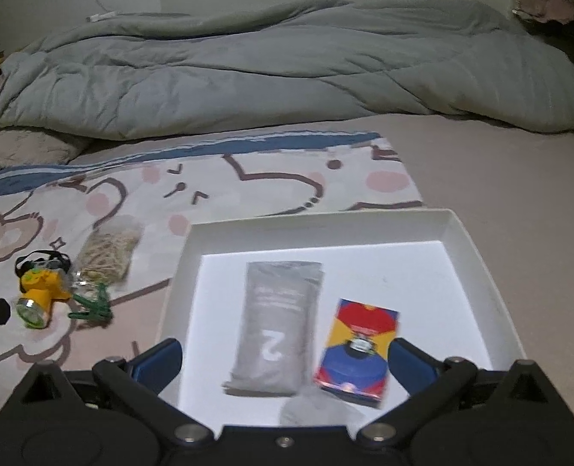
the point at (416, 302) observed depth: 31.6 centimetres.
depth difference (the point at (467, 49) farther than the point at (36, 156)): 12.3 centimetres.
measured depth of the point at (195, 246): 36.4 centimetres.
estimated depth of the point at (149, 155): 56.1 centimetres.
farther from lens, the point at (378, 383) or the point at (341, 69): The point at (341, 69).
the point at (467, 49) to the point at (36, 156) straight line: 114.0 centimetres.
